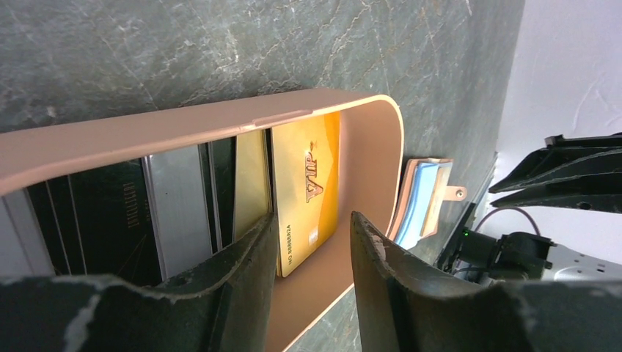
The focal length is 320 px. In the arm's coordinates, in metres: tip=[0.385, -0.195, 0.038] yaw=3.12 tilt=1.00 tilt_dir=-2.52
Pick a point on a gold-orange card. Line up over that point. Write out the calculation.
Gold-orange card: at (305, 139)
Spot straight below the gripper: (288, 208)
Gap right in the image: about 0.011 m
Gap up in the image: about 0.032 m
Image right, in the arm's axes = (cos(yaw), sin(yaw)) = (cos(3.12), sin(3.12)) = (-1.000, 0.022)
Image up, in the arm's axes = (-sin(yaw), cos(yaw)) = (-0.022, -1.000)
Move = gap right * image right + gap up * image up = 0.011 * (-1.000, 0.022) + 0.032 * (-0.022, -1.000) = (-0.012, -0.032) m
Target = tip + move = (0.385, -0.195) + (-0.012, -0.032) = (0.373, -0.227) m
Distance to move = sqrt((-0.012)^2 + (-0.032)^2) = 0.034 m
Already lined up (within 0.02 m)? 0.034 >= 0.02, so no
